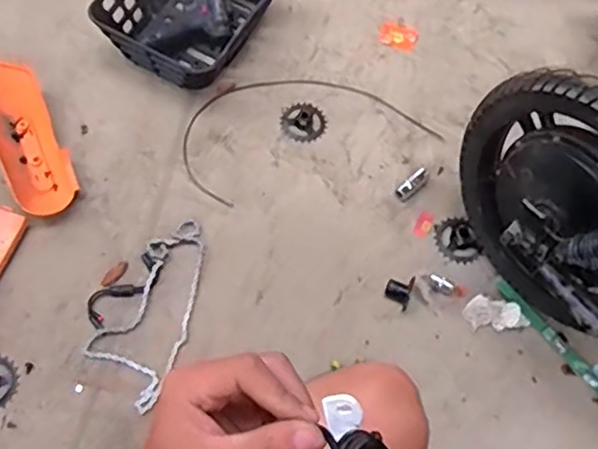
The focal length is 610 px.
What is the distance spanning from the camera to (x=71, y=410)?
892mm

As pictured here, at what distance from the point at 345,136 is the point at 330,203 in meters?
0.145

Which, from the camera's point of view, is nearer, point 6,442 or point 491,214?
point 6,442

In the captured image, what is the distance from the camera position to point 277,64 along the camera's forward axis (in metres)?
1.196

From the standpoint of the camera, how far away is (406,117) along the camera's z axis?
1.175 m

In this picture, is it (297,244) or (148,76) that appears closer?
(297,244)

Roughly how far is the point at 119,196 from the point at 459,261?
595 mm

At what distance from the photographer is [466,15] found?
4.285ft

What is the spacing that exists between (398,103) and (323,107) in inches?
6.01

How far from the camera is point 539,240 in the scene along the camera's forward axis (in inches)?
32.09

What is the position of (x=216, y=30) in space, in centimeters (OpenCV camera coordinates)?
(-15.8, -37.2, 115.3)

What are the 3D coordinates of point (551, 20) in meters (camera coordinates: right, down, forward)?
(0.530, -0.429, 1.311)

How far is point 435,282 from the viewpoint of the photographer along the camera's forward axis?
3.333ft

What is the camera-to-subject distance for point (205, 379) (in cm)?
32.2

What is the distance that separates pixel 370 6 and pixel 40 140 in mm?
724

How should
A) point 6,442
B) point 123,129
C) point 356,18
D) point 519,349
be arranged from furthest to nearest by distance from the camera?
point 356,18 → point 123,129 → point 519,349 → point 6,442

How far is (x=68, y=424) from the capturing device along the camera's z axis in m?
0.885

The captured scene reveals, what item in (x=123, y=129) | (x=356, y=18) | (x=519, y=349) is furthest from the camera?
(x=356, y=18)

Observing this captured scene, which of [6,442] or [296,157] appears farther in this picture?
[296,157]

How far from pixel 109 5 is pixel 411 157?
0.629m

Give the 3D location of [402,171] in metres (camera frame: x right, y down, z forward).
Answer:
(0.187, -0.097, 1.111)

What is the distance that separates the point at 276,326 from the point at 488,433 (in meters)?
0.353

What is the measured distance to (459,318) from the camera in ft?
3.285
